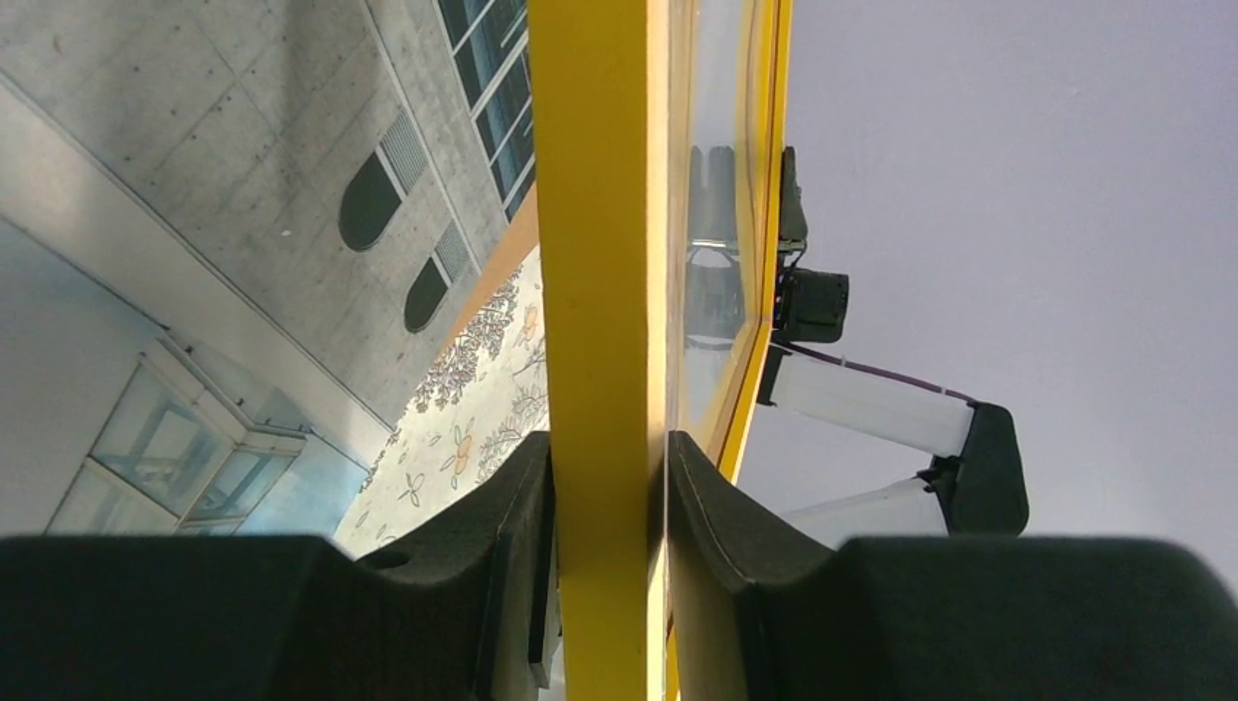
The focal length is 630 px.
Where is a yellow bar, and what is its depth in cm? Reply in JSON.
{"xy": [594, 40], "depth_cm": 8.4}
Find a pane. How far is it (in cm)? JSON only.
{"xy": [156, 446], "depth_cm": 10.0}
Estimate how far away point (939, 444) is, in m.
0.571
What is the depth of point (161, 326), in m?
0.094
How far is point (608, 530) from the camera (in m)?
0.110
